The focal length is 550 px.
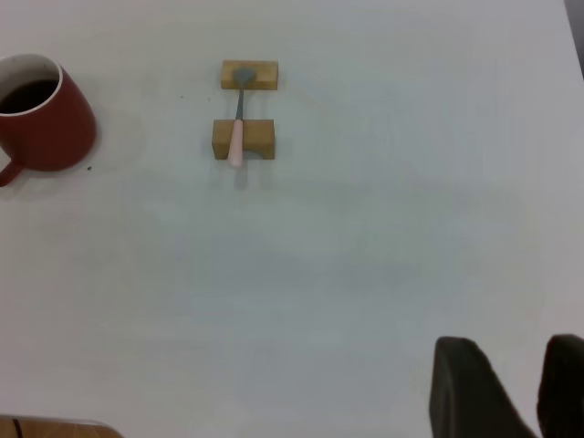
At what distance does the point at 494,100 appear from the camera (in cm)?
61.5

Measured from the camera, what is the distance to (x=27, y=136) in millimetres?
496

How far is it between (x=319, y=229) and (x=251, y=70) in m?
0.204

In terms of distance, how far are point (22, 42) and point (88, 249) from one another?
291 mm

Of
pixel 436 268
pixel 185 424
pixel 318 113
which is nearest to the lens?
pixel 185 424

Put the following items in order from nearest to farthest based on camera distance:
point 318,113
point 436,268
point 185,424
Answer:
point 185,424 → point 436,268 → point 318,113

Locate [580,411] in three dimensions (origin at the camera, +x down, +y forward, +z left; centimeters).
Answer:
(3.8, 11.3, -6.0)

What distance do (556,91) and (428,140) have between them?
0.166 metres

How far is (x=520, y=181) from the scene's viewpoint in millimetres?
564

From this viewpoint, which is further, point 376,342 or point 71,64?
point 71,64

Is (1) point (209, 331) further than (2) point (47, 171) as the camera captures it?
No

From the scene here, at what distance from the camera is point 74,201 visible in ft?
1.778

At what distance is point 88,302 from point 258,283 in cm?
15.0

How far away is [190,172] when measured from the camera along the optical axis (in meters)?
0.561

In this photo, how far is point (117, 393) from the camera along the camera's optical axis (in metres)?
0.454

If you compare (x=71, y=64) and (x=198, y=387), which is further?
(x=71, y=64)

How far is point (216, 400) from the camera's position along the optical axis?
0.453m

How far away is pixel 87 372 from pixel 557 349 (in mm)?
418

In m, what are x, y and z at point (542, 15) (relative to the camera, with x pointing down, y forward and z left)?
(-0.255, 0.684, -0.312)

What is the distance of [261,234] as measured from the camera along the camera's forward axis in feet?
1.734

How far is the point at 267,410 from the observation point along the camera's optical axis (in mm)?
450

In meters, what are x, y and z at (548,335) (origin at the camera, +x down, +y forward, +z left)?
(0.097, 0.486, -0.227)

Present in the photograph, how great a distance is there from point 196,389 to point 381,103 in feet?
1.168
